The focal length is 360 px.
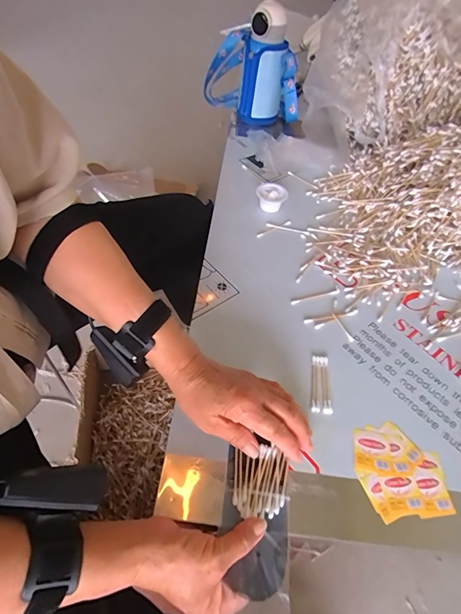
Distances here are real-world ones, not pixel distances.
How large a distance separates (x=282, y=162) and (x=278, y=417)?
1.784ft

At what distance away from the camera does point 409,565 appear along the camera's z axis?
725 millimetres

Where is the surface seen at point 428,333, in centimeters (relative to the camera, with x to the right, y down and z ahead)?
(27.3, 3.7, 50.0)

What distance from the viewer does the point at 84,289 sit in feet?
1.118

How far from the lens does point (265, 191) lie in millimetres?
632

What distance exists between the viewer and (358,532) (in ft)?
1.128

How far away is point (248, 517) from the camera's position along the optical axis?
33.7 centimetres

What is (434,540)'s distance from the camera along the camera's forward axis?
34.6cm

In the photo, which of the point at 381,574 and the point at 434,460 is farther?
the point at 381,574

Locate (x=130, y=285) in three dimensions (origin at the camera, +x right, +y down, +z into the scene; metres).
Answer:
(-0.097, -0.021, 0.352)

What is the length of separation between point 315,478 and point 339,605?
0.509 m

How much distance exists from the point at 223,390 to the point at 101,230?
0.631ft

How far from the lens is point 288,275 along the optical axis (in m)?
0.547

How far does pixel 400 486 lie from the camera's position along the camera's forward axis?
372 millimetres

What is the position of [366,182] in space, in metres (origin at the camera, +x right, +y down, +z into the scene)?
(0.253, -0.232, 0.675)

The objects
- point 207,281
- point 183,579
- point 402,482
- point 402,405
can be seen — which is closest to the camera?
point 183,579

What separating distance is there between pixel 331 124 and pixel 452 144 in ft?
0.926

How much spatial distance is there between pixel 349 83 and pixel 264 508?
31.40 inches

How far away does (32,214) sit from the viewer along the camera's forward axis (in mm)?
305

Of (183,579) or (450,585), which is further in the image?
(450,585)

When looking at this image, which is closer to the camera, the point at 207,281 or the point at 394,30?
the point at 207,281

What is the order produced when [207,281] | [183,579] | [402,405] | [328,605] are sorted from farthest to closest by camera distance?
[328,605] > [207,281] > [402,405] > [183,579]

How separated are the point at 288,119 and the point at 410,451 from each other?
2.355 ft
